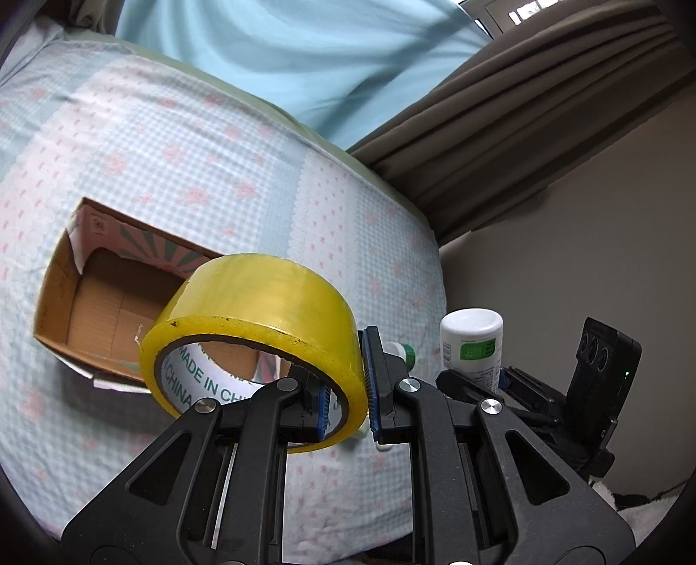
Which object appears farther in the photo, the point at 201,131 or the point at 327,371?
the point at 201,131

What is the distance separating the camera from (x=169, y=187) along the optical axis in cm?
37.5

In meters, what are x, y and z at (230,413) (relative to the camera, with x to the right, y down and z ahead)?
(-0.038, 0.047, 0.070)

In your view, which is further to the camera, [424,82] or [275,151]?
[424,82]

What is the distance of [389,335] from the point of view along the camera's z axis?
0.61 meters

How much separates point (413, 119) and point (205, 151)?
60.3 centimetres

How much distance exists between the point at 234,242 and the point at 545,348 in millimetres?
934

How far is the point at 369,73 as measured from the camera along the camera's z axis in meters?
0.76

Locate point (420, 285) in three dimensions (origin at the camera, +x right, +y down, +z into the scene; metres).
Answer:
(0.216, 0.060, 0.784)

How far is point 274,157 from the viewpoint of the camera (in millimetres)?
577

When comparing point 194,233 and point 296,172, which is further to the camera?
point 296,172

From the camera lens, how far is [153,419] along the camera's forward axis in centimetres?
23.6

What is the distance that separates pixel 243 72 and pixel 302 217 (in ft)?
2.11

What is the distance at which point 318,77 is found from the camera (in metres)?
0.76

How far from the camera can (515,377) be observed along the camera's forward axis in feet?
0.66

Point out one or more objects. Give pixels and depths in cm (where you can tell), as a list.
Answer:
- open cardboard box [94,300]
- yellow tape roll [257,322]: 7.3 cm

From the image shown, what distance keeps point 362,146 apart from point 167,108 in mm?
631

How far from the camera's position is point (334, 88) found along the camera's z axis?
804mm
